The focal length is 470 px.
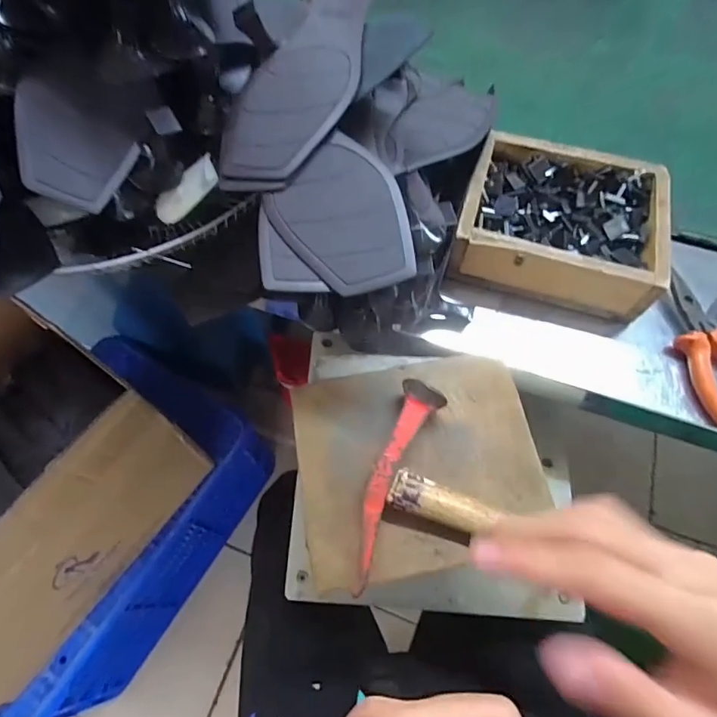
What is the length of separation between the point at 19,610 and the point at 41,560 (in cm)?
7.5

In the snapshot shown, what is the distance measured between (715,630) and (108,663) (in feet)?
3.232

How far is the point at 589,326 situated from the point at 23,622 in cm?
76.7

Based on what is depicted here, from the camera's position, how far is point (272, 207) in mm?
325

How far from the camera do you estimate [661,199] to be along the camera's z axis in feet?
1.439

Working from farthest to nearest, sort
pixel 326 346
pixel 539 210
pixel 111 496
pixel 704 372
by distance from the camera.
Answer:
pixel 111 496 → pixel 326 346 → pixel 539 210 → pixel 704 372

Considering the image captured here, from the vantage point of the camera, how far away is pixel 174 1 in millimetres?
338

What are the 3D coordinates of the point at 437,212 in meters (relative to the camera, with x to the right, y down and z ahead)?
(0.060, -0.113, 0.361)

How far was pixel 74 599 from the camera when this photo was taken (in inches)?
27.78

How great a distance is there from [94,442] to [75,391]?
0.648 feet

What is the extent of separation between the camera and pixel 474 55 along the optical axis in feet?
2.298

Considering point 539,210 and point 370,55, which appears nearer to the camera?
point 370,55

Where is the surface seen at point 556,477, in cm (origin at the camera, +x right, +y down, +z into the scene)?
(20.8, 12.4, 51.0)

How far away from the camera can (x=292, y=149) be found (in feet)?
1.092

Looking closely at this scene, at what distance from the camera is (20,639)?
2.094 ft

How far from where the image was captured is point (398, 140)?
408 mm

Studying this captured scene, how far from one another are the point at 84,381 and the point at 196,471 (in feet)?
0.775

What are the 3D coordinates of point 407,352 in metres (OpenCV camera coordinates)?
(0.047, -0.007, 0.459)

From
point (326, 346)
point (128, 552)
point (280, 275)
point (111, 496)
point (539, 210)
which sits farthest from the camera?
point (128, 552)

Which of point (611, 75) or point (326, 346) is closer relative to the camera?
point (326, 346)

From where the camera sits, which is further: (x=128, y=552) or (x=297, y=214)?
(x=128, y=552)

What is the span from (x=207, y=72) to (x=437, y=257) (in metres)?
0.246

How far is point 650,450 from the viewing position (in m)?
1.161
